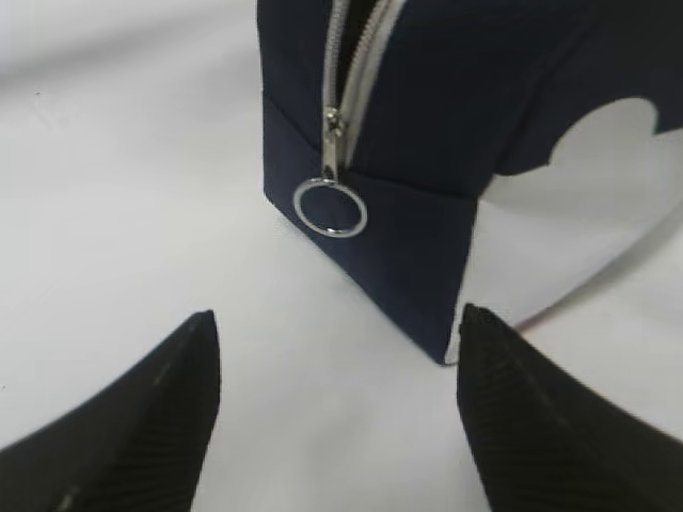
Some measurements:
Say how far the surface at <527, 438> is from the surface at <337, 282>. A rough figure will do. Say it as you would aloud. twenty-one centimetres
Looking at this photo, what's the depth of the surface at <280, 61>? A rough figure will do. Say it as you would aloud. eighteen centimetres
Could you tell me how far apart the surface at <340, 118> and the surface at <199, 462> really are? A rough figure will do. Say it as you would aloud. eleven centimetres
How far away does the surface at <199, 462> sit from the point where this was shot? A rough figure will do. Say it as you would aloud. eleven centimetres
